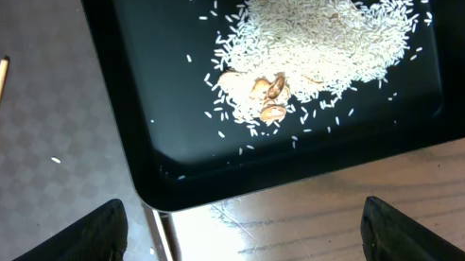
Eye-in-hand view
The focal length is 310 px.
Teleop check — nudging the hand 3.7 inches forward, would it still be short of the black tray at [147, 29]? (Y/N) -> Y
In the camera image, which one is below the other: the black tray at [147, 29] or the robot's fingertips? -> the robot's fingertips
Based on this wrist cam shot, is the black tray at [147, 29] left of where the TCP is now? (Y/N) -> Y
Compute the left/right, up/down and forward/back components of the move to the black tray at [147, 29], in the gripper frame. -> 2.8 inches left / 1.2 inches up / 6.7 inches forward
